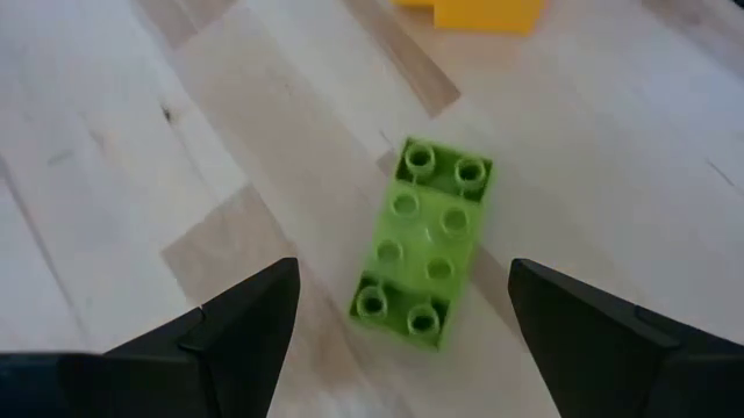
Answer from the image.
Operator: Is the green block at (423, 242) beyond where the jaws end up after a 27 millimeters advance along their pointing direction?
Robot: no
